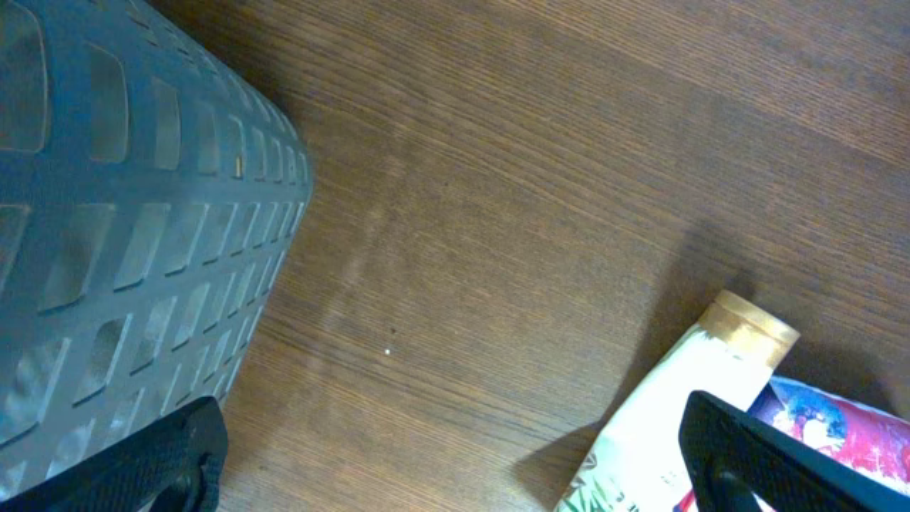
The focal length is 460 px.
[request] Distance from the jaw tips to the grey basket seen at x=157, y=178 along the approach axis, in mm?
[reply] 50
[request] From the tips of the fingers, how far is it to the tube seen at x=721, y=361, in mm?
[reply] 235
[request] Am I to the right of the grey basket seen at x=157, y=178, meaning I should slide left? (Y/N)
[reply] Y
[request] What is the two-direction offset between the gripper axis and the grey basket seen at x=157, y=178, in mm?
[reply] 81 left; 37 up
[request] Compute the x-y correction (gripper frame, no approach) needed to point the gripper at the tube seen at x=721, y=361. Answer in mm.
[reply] 156 right; 102 down
